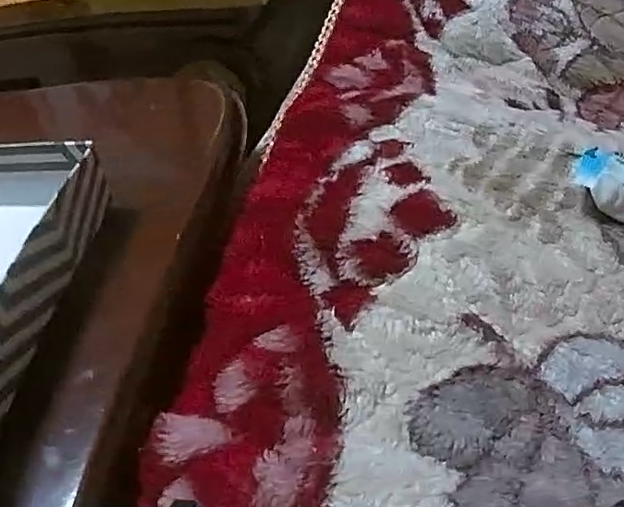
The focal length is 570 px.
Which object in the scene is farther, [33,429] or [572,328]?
[572,328]

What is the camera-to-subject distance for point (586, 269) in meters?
0.24

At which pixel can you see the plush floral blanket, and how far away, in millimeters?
(506, 364), 205 millimeters

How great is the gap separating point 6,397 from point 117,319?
5.4cm

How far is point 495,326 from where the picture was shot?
0.716 feet

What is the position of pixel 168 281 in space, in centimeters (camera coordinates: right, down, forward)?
(-5.9, 1.0, 23.1)

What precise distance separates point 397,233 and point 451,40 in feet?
0.67

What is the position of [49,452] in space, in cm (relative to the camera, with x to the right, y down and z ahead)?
(-9.6, 6.5, 17.8)

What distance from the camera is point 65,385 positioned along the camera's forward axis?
19.6 centimetres

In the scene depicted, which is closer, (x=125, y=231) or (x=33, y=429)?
(x=33, y=429)

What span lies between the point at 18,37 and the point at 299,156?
15.49 inches

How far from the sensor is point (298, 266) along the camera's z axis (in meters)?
0.25

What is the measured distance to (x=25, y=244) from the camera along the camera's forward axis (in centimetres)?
19.3

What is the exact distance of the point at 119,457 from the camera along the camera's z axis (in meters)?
0.19

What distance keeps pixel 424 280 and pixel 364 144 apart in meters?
0.10

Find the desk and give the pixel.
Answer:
[154,161]

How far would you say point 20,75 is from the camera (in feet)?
1.79

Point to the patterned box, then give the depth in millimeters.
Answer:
(25, 309), 195 millimeters

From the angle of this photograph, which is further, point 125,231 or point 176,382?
point 125,231

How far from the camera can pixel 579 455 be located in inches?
6.95
